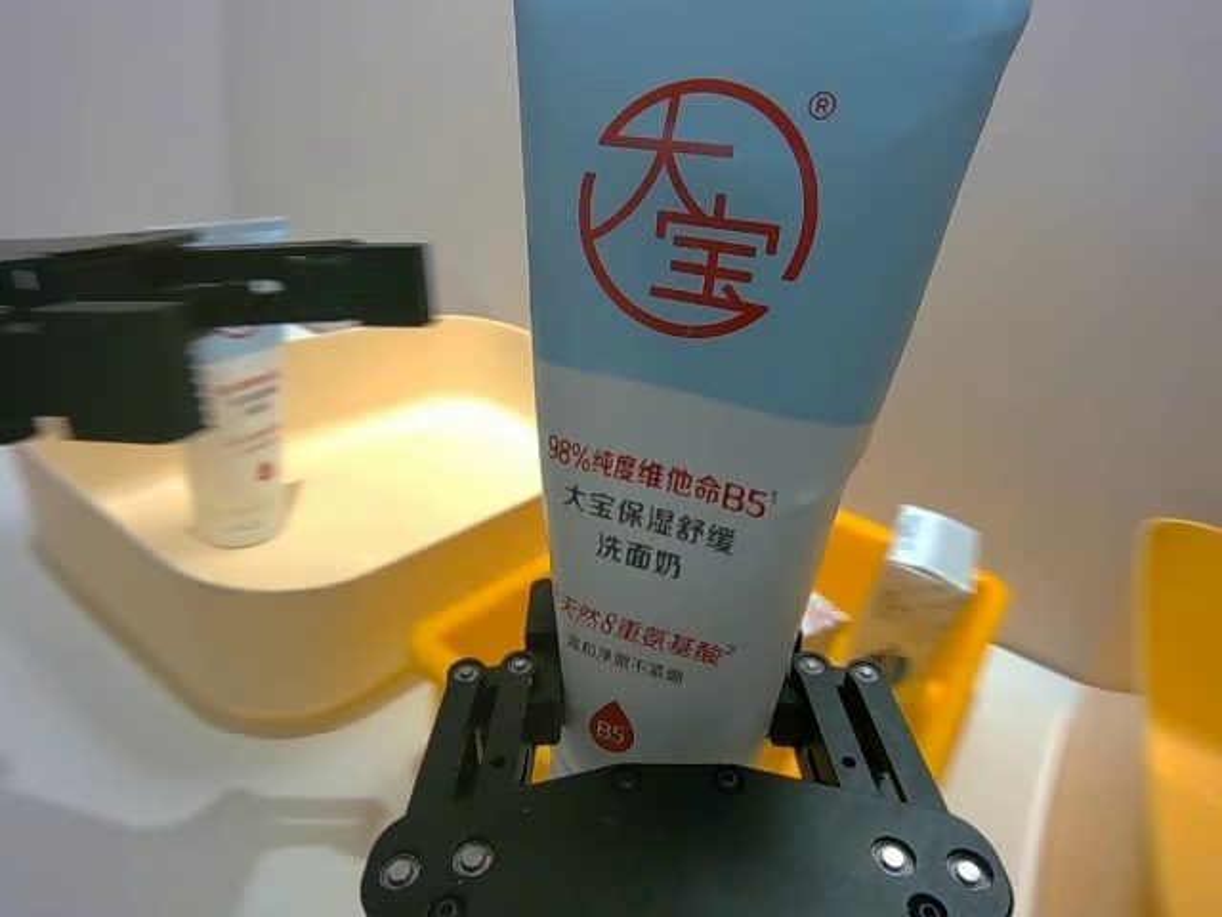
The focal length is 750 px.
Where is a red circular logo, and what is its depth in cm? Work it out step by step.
Position in the image: (718, 239)
Edges: (698, 79), (698, 337)
Apparent span = 337 − 79 = 258 px
Real span ≈ 3.6 cm
Distance from the camera = focal length × real span / apparent span = 750 × 3.6 / 258 = 10.5 cm
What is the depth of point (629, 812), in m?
0.115
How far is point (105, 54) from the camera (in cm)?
63.3
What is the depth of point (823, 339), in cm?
11.1
